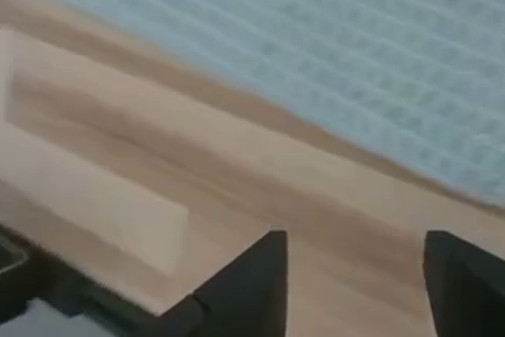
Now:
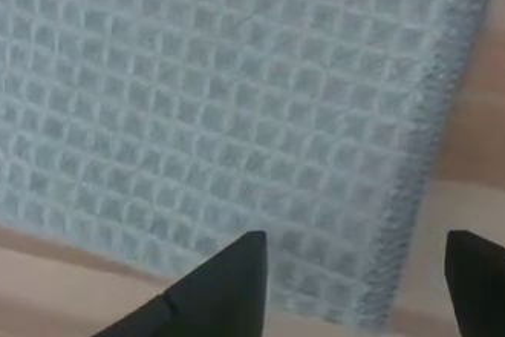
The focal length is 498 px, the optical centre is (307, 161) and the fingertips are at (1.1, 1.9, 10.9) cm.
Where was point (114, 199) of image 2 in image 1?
[327, 70]
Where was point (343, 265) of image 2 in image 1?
out of view
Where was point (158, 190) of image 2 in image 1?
[364, 71]
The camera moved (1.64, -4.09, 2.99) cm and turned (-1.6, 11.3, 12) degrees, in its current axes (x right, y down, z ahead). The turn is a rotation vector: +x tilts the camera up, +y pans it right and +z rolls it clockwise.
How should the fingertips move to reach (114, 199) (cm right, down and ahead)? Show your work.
Match in image 1: (327, 70)
Lens distortion: small
With the camera's turn undone = (327, 70) rotated by (1.6, -11.3, -12) degrees = (207, 62)
Disparity in y = 62 − 199 = -137 px
Pixels from centre = 62 − 161 = -99 px
Depth = (focal length × move down − pixels from centre × move ahead) / disparity = (498 × (-4.09) − (-99) × 2.99) / (-137) = (-2036.82 − (-296.01)) / (-137) = -1740.81 / (-137) = 12.7 cm
Right of the camera = (x − centre x) × depth / focal length = (114 − 307) × 12.7 / 498 = -4.9 cm
Down from the camera = (y − centre y) × depth / focal length = (199 − 161) × 12.7 / 498 = 1.0 cm
Offset = (right, down, depth) − fingertips = (-4.9, 1.0, 12.7) − (1.1, 1.9, 10.9) = (-6.0, -0.9, 1.8) cm
If I closed now, would that point be between the fingertips? no
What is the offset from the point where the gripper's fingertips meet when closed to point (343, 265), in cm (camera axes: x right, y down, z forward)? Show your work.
Match in image 1: out of view, so can't triangulate
Depth by eye ≈ 12.6 cm
Right of the camera = (x − centre x) × depth / focal length = (343 − 307) × 12.6 / 498 = 0.9 cm
Down from the camera = (y − centre y) × depth / focal length = (265 − 161) × 12.6 / 498 = 2.6 cm
Offset = (right, down, depth) − fingertips = (0.9, 2.6, 12.6) − (1.1, 1.9, 10.9) = (-0.2, 0.7, 1.7) cm
If I closed now, would that point be between the fingertips? maybe
